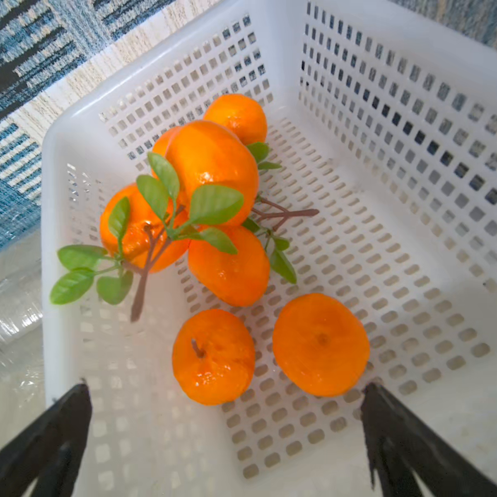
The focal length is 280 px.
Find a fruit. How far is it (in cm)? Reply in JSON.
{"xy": [320, 340], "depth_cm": 16.0}
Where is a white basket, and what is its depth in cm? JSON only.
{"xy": [458, 164], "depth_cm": 16.0}
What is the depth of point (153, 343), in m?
0.20
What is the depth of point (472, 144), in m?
0.15
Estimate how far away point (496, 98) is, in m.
0.13
